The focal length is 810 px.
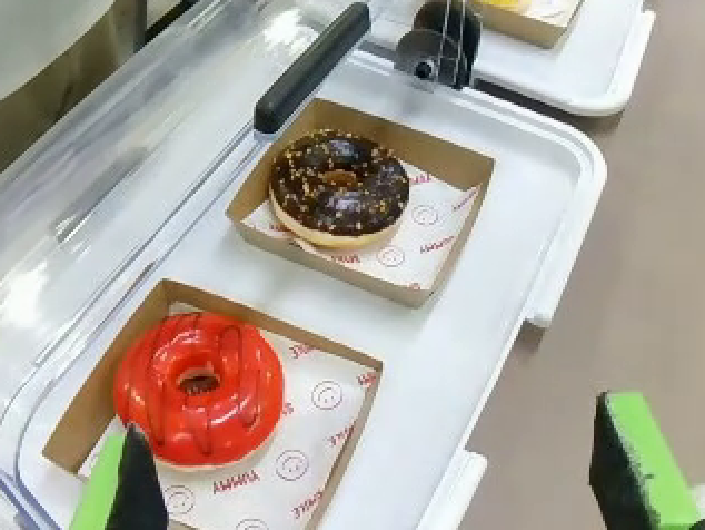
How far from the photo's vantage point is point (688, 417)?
1.544 feet

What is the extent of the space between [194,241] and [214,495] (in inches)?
6.78

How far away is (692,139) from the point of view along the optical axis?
62.9 cm

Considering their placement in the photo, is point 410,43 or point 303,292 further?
point 410,43

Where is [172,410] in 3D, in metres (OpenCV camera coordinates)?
(-0.092, 0.076, 0.407)

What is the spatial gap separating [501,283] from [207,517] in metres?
0.236

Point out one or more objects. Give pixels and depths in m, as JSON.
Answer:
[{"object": "red donut", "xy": [196, 388], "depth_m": 0.429}]

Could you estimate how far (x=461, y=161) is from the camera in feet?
1.825

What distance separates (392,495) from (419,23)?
33.6 cm

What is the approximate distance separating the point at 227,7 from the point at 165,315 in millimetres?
182

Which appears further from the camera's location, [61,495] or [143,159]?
[61,495]

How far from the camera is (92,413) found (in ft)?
1.370

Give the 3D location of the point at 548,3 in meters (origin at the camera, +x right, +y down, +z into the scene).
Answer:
(0.187, -0.242, 0.718)

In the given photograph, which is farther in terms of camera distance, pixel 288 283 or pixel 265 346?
pixel 288 283

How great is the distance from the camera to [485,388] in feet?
1.490

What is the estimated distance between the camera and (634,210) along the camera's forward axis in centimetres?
57.5

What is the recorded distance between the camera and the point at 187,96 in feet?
1.094

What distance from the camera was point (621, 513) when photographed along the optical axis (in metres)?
0.119
